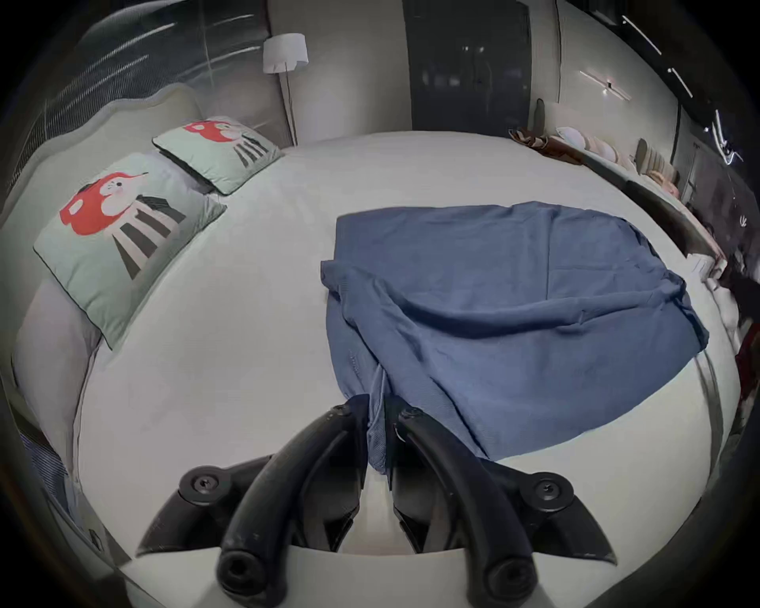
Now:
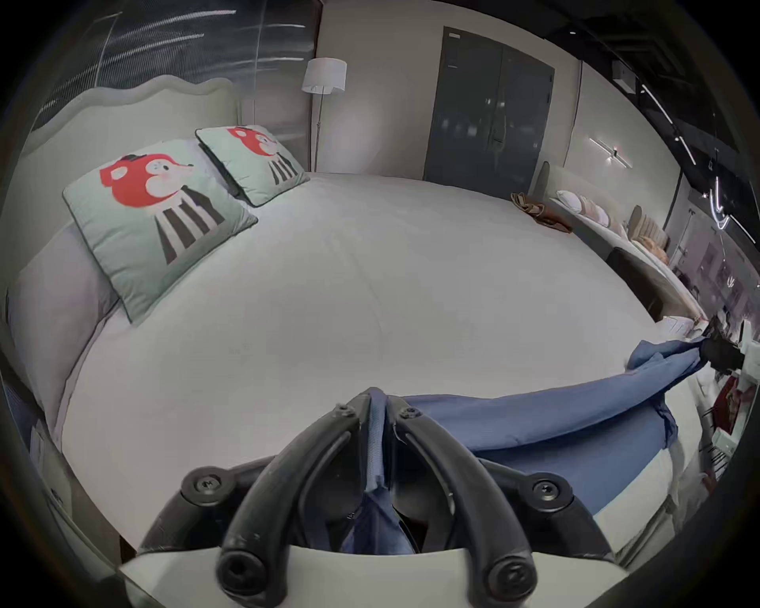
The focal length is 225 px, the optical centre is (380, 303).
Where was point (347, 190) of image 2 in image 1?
[324, 154]
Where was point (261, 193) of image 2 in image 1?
[230, 180]
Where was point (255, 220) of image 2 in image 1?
[224, 208]
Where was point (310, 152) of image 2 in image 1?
[289, 128]
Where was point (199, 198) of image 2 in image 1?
[155, 203]
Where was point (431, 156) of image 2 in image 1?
[416, 111]
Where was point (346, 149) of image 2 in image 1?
[326, 120]
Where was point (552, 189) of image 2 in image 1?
[551, 126]
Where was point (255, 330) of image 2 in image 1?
[211, 333]
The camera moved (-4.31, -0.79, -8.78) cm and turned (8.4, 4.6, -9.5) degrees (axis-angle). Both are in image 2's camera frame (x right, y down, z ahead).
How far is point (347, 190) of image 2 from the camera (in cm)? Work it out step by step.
Match in image 1: (324, 154)
Lens distortion: too large to triangulate
Depth by eye: about 80.2 cm
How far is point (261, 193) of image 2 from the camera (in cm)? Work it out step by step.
Match in image 1: (230, 180)
Lens distortion: too large to triangulate
Depth by eye: about 64.3 cm
